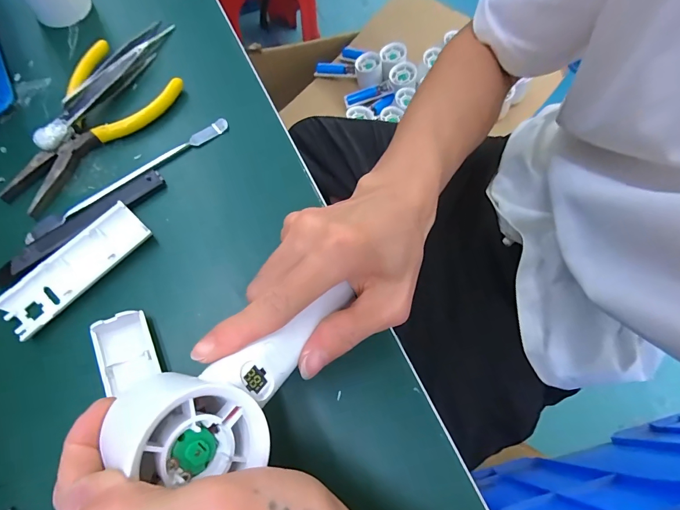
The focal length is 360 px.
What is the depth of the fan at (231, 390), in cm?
17.3
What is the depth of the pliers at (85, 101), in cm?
27.6
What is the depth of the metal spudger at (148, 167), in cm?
27.0
